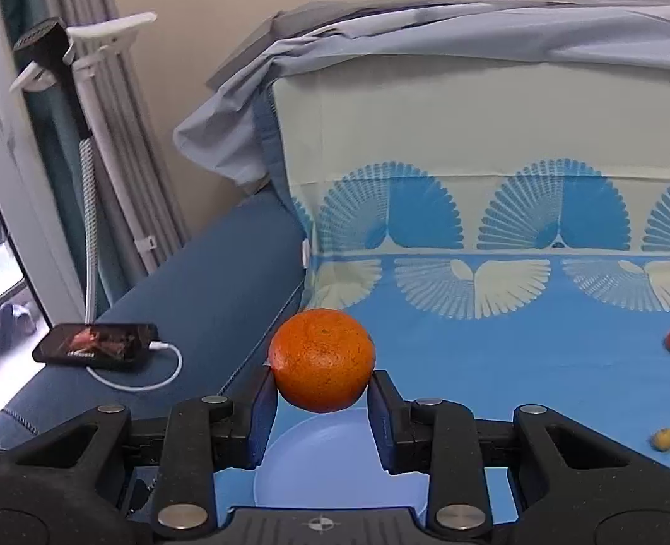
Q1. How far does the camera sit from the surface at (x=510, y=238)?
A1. 78.1 centimeters.

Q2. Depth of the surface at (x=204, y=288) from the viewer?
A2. 65.8 centimeters.

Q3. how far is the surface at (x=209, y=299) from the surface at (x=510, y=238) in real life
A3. 50.9 centimeters.

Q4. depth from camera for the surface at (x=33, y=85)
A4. 82.0 centimeters.

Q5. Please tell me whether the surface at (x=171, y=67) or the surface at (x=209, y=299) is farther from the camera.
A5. The surface at (x=171, y=67).

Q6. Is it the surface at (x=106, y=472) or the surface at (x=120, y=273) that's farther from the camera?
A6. The surface at (x=120, y=273).

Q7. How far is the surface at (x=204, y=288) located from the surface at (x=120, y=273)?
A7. 53.8 centimeters.

